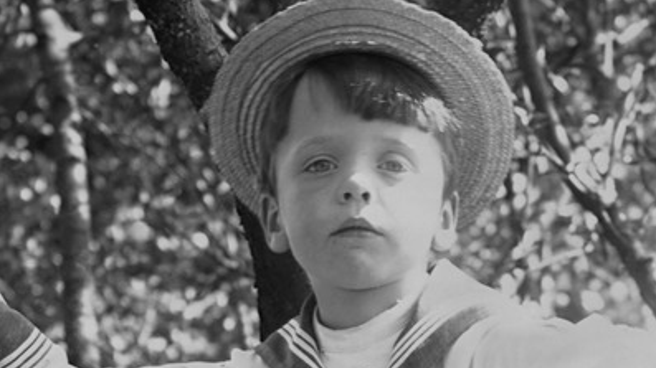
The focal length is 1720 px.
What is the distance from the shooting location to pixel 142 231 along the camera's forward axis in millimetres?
5595

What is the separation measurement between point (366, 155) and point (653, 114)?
136 inches

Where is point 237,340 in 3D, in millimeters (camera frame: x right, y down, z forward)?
(-287, 496, 5425)

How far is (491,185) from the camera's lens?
2842 millimetres

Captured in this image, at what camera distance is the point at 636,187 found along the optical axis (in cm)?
592

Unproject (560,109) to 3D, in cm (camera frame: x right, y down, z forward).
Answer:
(69, -22, 511)

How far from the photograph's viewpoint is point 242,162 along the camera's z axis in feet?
9.52

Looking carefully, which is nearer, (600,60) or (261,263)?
(261,263)

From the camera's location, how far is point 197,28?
3.18 metres

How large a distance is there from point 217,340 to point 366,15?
3045 millimetres

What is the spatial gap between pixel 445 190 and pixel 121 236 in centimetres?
314

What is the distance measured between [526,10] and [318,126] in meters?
1.87

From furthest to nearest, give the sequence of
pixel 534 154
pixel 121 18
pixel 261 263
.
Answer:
1. pixel 121 18
2. pixel 534 154
3. pixel 261 263

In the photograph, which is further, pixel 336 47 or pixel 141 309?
pixel 141 309

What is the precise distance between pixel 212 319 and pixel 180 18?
258 cm

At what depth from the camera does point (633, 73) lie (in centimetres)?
456

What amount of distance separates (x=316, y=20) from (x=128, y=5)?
250 centimetres

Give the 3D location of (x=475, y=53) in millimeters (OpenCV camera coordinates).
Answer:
(232, -205, 2724)

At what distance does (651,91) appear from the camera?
15.1 ft

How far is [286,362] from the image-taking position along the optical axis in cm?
262

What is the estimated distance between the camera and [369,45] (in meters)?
2.67

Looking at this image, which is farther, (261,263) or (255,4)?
(255,4)

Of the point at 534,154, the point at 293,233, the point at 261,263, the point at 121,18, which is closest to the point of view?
the point at 293,233
